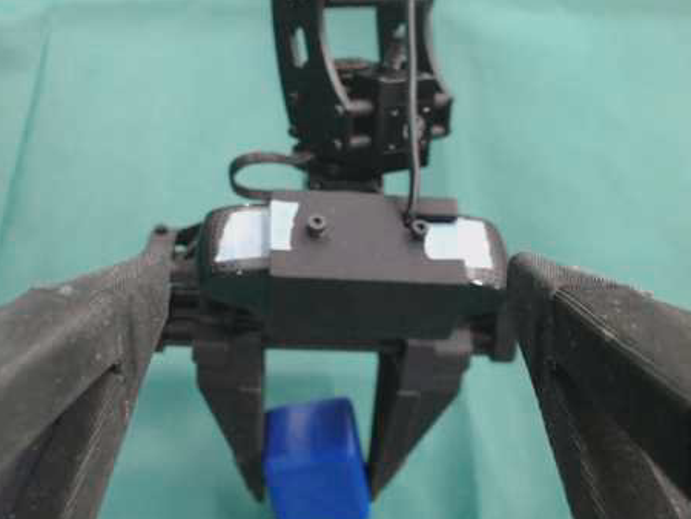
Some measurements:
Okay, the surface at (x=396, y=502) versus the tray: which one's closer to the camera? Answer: Not in the image.
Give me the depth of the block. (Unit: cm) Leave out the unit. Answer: 35.1
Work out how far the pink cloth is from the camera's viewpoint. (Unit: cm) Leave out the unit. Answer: Not in view.
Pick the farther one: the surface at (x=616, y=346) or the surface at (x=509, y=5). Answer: surface at (x=509, y=5)
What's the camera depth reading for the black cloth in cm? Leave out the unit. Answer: Not in this picture.
